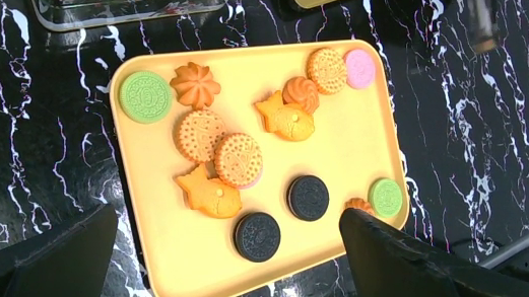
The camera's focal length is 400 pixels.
To reach the metal tin at pixel (x=60, y=13), the hand has to go left.
Right now, the pink cookie at pixel (x=359, y=62) is 350 mm from the gripper tips.
Measured at the fingertips, my distance to the yellow tray at pixel (x=197, y=270) is 215 mm.
The off-center distance of the round orange cookie at pixel (x=238, y=158) from the gripper centerline is 5 mm right.
Looking down the gripper's axis, the fingertips are behind the metal tin at pixel (x=60, y=13) by 192 mm.
